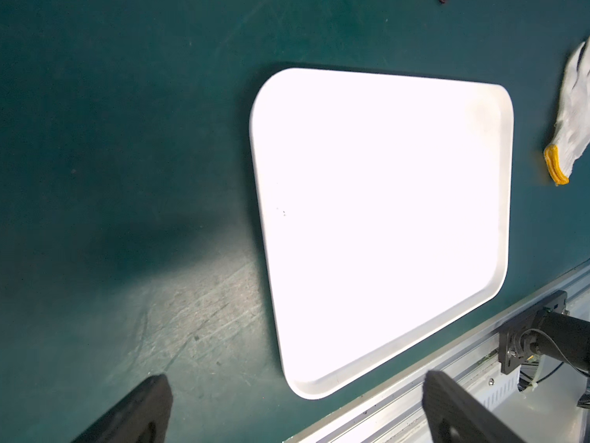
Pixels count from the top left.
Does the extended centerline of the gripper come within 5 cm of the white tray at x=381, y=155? No.
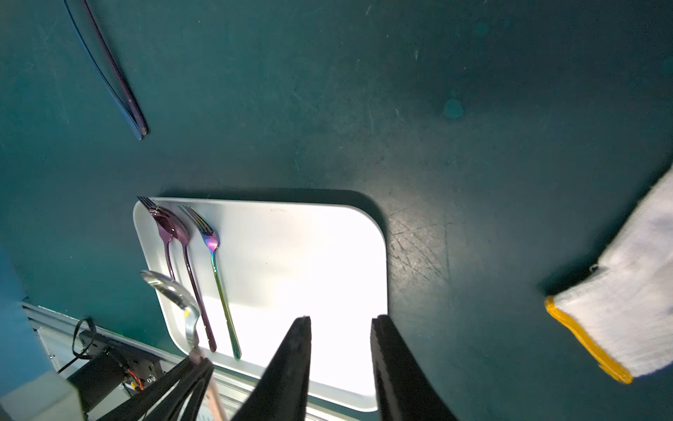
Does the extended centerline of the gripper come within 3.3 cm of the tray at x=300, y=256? No.
